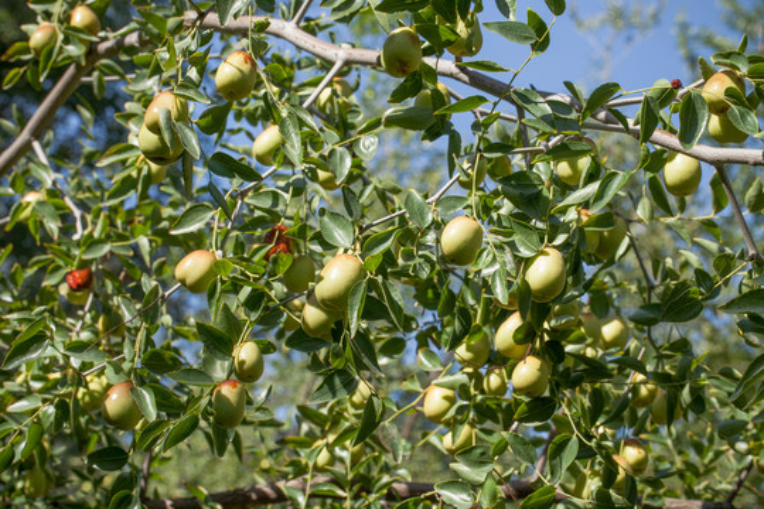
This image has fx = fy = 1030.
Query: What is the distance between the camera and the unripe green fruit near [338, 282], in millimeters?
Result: 632
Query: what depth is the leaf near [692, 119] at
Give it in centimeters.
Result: 62.8
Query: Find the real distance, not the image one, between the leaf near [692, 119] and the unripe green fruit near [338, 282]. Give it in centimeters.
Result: 23.7
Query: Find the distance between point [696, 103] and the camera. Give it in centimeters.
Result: 62.9
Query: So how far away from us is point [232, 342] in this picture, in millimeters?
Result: 673
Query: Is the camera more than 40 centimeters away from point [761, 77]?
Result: yes
